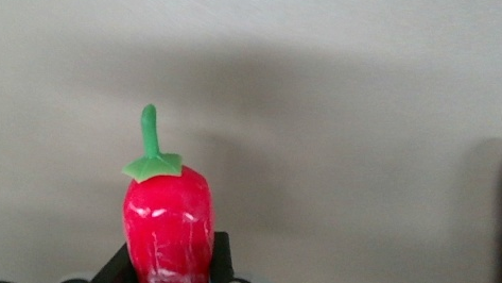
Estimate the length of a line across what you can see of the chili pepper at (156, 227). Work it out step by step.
Actual size: about 2.9 cm
Edge pixels: (123, 227), (213, 227)
Size in pixels = 213 - 123 = 90 px
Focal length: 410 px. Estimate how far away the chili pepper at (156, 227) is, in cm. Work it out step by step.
Distance from the camera = focal length * actual size / size in pixels = 410 * 2.9 / 90 = 13.2 cm
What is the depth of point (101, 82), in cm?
22.5
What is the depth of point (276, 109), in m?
0.221
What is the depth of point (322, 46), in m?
0.212
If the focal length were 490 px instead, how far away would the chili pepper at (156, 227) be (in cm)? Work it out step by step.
Distance from the camera = focal length * actual size / size in pixels = 490 * 2.9 / 90 = 15.8 cm
